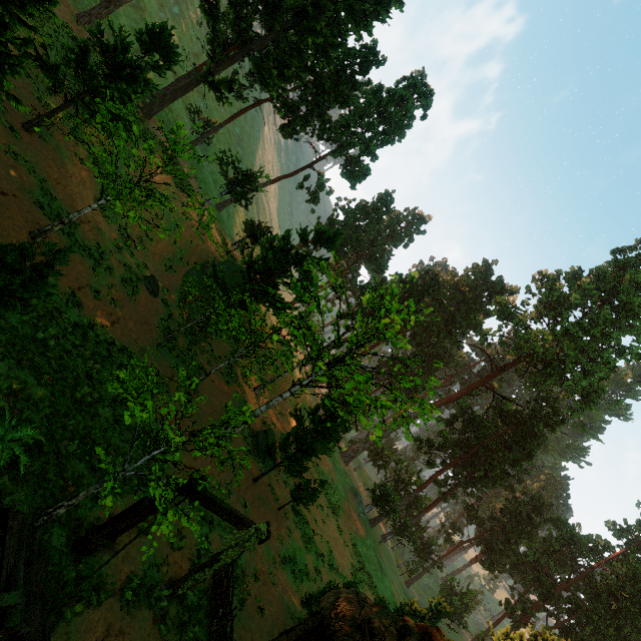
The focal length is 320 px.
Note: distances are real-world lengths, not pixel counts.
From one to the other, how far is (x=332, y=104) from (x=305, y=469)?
35.6 metres

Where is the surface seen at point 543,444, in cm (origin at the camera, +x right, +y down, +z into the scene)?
(3496, 1941, 5028)

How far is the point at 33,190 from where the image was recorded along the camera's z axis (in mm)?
14664

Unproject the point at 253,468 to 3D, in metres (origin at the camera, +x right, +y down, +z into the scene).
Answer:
(-4.54, 10.07, 21.84)

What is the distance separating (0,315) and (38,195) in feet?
27.4

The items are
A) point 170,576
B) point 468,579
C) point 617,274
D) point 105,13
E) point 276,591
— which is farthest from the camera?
point 468,579

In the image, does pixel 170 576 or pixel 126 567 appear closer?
pixel 126 567

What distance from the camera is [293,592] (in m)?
17.4

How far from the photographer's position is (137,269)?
2036 centimetres

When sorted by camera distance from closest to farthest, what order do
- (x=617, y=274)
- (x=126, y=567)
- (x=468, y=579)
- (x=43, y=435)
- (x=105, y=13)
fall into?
(x=43, y=435) < (x=126, y=567) < (x=105, y=13) < (x=617, y=274) < (x=468, y=579)

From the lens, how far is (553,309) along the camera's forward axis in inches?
1722

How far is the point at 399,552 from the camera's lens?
56.9 meters

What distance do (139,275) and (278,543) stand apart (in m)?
18.4

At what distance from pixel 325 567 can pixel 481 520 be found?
129 ft

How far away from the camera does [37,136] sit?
16672 millimetres

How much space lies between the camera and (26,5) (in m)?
7.74

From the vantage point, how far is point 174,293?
26.0 metres

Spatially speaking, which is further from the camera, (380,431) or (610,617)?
(610,617)

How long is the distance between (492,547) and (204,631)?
170 ft

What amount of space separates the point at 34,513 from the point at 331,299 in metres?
54.5

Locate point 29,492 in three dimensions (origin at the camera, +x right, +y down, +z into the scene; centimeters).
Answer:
(-694, 410, 765)

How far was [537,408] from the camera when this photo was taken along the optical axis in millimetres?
43781

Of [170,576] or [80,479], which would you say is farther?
[170,576]
